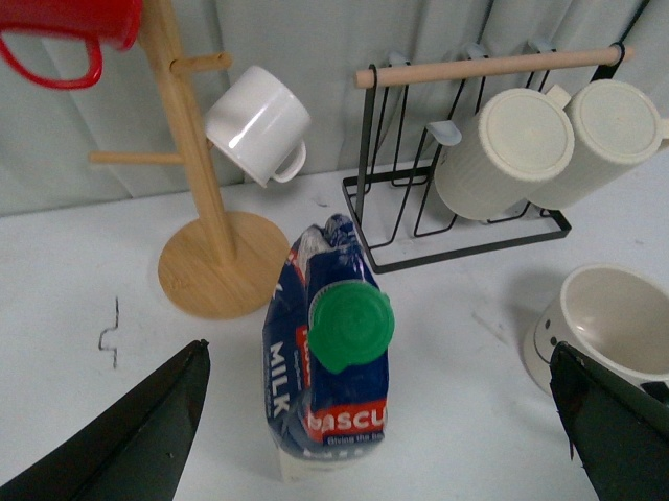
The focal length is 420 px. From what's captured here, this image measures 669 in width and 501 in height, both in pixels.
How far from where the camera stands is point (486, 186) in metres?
0.324

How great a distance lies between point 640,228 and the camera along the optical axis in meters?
0.472

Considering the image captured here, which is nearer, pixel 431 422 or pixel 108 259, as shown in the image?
pixel 431 422

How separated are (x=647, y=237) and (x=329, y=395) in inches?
18.56

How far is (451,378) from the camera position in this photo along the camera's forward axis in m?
0.352

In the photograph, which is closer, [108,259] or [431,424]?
[431,424]

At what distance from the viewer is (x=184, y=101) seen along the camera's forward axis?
0.849 ft

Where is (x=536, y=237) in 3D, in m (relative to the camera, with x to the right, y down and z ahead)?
(0.217, -0.021, 0.446)

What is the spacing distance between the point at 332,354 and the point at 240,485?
0.683 feet

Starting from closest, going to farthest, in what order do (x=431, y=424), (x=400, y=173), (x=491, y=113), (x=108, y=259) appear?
1. (x=491, y=113)
2. (x=431, y=424)
3. (x=108, y=259)
4. (x=400, y=173)

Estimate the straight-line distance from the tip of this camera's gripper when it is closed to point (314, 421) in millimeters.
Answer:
78

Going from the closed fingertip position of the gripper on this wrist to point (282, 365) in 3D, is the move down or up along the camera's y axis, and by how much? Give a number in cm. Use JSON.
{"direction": "down", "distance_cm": 3.7}

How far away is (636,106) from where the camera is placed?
0.324 m

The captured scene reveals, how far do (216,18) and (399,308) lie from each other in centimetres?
28.5

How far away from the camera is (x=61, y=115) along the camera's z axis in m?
0.348

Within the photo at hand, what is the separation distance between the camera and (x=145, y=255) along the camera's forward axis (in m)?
0.422

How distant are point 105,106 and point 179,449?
34.3 centimetres

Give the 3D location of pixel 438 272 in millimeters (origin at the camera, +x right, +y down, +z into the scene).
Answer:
(105, 16, 422)

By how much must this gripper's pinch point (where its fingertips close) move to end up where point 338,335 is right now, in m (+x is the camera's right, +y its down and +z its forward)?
(-0.008, 0.007, 0.048)

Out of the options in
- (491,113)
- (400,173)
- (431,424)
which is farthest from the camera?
(400,173)

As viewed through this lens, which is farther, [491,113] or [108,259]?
[108,259]

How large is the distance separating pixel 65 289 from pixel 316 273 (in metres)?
0.340

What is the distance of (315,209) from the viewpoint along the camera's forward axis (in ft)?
1.534

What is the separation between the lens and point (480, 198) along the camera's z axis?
343 millimetres

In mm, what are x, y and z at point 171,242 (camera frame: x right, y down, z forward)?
(-161, -14, 414)

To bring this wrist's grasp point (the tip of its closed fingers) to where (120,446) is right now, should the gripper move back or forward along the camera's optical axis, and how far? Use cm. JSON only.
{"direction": "back", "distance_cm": 3.6}
